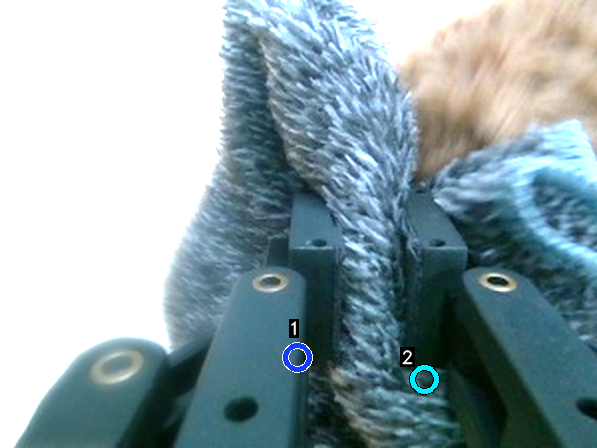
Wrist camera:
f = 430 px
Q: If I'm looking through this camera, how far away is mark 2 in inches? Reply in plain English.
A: The depth at mark 2 is 3.3 in.
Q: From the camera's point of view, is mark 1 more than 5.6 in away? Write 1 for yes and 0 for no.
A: 0
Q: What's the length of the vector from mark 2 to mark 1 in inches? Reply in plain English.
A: In the real scene, mark 2 and mark 1 are separated by 1.5 in, point to point.
